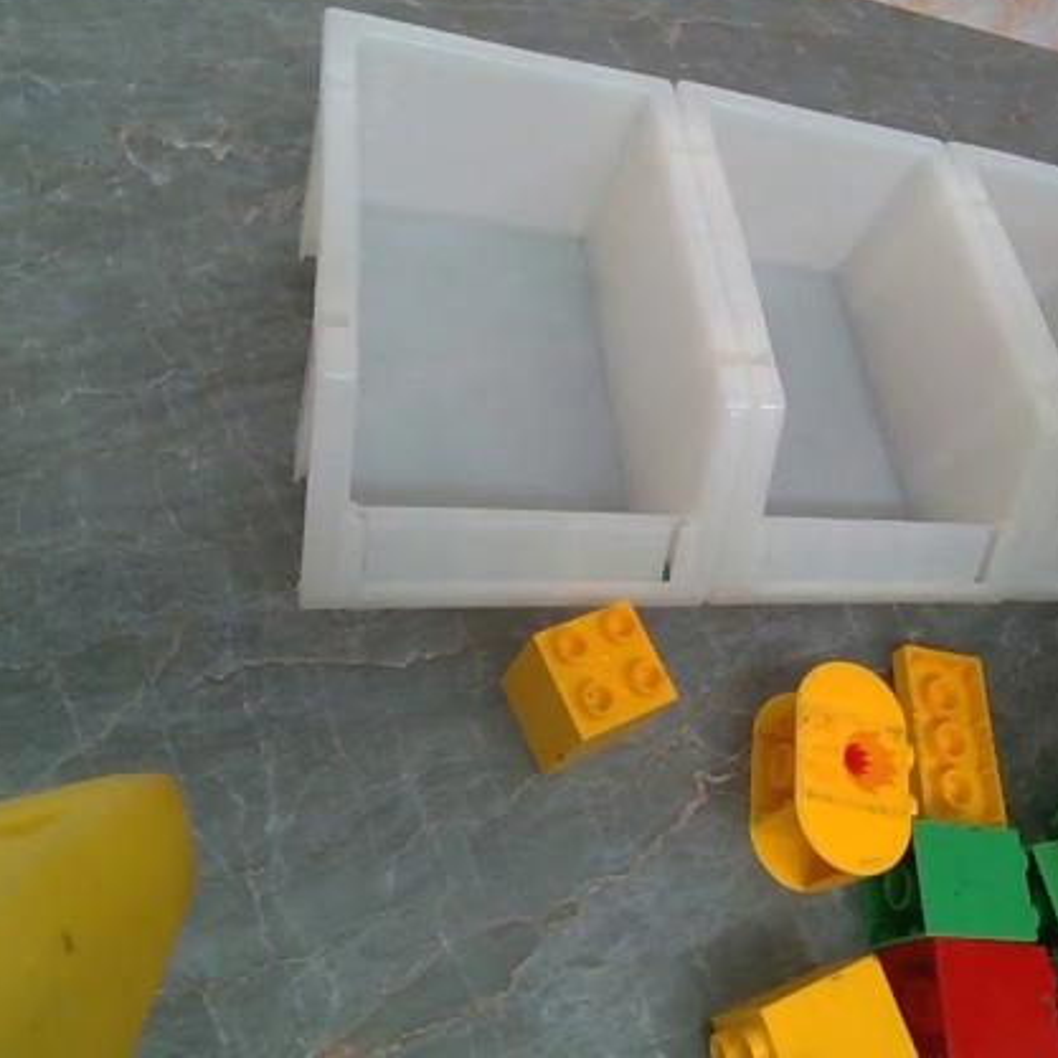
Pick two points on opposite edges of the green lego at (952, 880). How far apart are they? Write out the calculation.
True span ≈ 4.9 cm
Endpoints: (862, 885), (1027, 877)
Span in the image = √((1027 − 862)² + (885 − 877)²) = 165 px
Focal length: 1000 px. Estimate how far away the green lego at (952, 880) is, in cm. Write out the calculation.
Depth = focal length × true span ÷ span in the image = 1000 × 4.9 ÷ 165 = 29.7 cm
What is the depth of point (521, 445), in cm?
34.6
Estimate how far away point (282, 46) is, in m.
0.41
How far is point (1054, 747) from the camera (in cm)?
36.6
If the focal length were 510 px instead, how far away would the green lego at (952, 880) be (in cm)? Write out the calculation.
Depth = focal length × true span ÷ span in the image = 510 × 4.9 ÷ 165 = 15.1 cm
